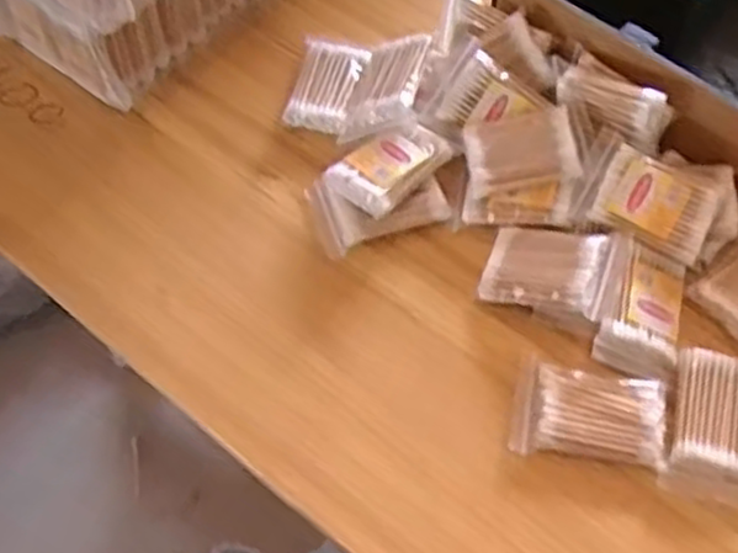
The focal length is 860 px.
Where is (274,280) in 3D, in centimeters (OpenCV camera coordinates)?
(-6.4, 0.3, 59.1)

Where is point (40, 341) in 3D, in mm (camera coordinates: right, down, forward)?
(-410, 82, 1098)

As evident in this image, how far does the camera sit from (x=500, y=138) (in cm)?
58.4

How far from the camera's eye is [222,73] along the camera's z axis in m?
0.669

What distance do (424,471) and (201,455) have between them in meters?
0.623

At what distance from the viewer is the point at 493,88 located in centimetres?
59.1

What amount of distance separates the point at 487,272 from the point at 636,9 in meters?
0.252

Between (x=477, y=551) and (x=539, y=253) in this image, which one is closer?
(x=477, y=551)

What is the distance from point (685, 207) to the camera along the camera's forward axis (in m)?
0.541

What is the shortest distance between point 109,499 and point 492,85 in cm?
79.3

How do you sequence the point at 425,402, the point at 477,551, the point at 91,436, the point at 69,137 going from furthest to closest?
the point at 91,436
the point at 69,137
the point at 425,402
the point at 477,551

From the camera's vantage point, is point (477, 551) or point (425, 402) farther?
point (425, 402)

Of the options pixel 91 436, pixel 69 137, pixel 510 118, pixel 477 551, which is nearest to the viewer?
pixel 477 551

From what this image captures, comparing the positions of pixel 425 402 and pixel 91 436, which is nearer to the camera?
pixel 425 402

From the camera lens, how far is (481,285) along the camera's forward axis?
0.559 m

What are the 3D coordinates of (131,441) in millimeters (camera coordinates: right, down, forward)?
(-296, 206, 1092)

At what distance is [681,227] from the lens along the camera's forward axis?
53.7cm

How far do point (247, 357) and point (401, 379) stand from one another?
0.333 ft

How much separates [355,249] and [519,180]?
0.397 feet

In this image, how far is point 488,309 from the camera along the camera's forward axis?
56.1cm

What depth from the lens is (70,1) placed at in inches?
23.60

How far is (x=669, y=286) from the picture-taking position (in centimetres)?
54.9

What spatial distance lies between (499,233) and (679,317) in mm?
131
